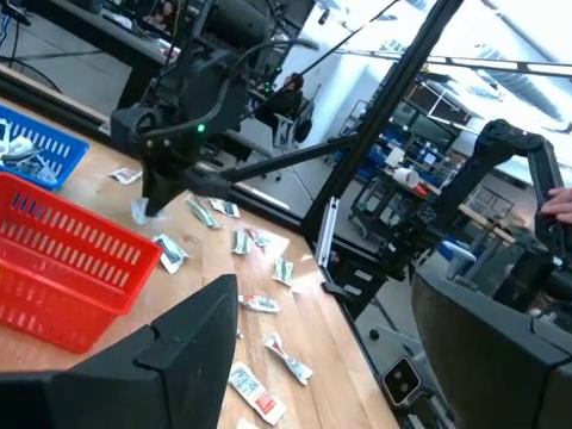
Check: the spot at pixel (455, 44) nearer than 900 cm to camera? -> yep
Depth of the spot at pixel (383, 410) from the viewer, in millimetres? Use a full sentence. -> From where the picture was taken, the spot at pixel (383, 410) is about 422 mm away.
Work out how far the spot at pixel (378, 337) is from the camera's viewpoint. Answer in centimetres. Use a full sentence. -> Along the camera's viewing axis, the spot at pixel (378, 337) is 267 cm out.
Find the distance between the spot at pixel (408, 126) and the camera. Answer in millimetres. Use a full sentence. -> From where the picture was taken, the spot at pixel (408, 126) is about 3983 mm away.
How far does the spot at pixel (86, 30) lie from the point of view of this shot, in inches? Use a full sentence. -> The estimated depth of the spot at pixel (86, 30) from the camera is 39 in.
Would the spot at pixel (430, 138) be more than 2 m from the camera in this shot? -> yep
